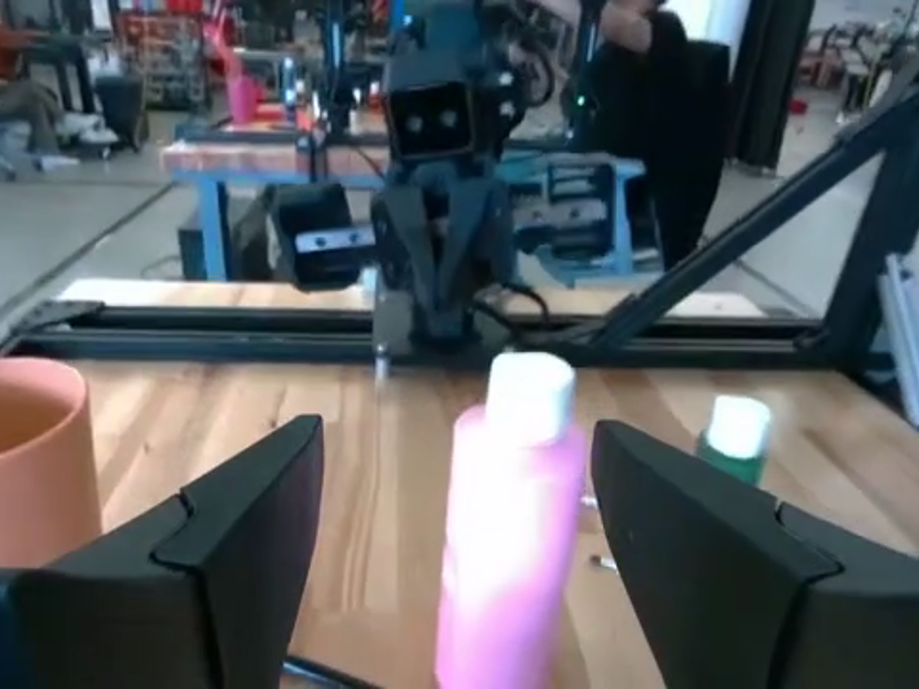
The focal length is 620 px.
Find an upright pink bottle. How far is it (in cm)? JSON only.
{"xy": [508, 517], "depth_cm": 20.9}
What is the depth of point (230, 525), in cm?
6.7
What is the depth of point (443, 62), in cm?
32.9
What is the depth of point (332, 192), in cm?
34.5
